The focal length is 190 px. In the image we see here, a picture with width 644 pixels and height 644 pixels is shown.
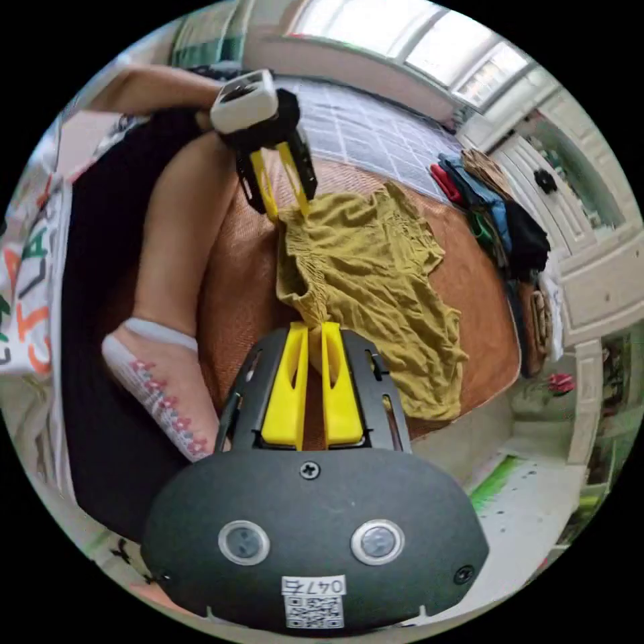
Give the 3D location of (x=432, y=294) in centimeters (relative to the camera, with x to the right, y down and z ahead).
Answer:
(23.0, -6.5, 35.9)

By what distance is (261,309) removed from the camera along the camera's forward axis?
27.5cm

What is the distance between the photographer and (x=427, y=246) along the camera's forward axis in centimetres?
42.4

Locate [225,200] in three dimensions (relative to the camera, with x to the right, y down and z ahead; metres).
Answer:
(-0.175, -0.222, 0.264)

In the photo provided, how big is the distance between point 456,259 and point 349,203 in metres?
0.379

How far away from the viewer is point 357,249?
34.8cm

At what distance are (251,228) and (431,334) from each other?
40.0 centimetres

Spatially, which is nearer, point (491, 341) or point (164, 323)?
point (164, 323)

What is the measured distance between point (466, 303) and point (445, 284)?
3.92 inches

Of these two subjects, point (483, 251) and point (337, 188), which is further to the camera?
point (483, 251)

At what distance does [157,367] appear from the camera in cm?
16.7

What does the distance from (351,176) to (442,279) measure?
372mm

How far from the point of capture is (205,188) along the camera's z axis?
21.0 centimetres

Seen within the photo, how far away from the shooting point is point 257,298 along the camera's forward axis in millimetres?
277

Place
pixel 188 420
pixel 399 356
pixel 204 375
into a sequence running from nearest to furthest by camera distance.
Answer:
pixel 188 420 < pixel 204 375 < pixel 399 356

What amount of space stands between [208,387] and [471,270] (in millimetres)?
756

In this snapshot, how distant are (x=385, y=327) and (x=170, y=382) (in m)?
0.334

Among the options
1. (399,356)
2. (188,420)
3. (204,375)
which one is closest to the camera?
(188,420)

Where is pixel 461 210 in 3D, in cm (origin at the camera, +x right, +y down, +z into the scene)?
(58.4, -48.4, 58.0)

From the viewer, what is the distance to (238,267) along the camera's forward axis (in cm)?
27.7

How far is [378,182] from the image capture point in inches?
17.82

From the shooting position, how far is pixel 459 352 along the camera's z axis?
34.5 centimetres

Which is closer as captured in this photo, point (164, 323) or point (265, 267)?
point (164, 323)
